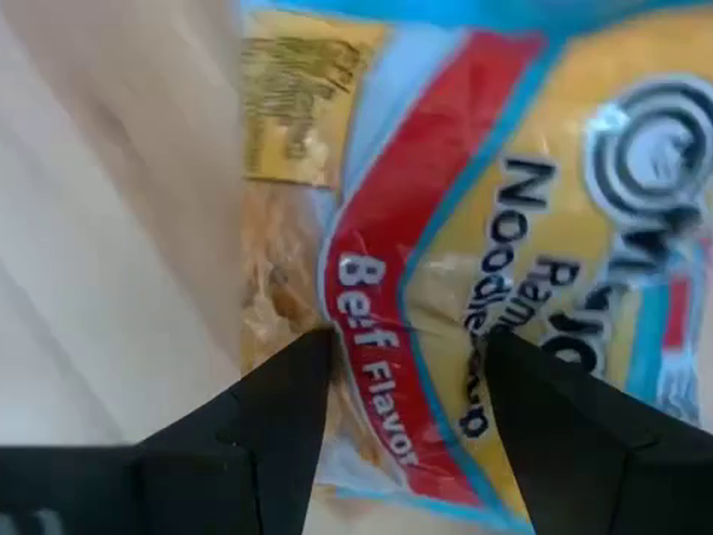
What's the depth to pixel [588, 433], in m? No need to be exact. 0.06
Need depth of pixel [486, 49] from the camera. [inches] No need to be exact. 3
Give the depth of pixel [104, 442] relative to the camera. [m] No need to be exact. 0.14
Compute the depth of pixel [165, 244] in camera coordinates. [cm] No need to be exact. 13
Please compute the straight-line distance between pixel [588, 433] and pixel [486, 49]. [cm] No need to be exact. 7
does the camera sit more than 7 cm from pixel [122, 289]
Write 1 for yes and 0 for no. 1
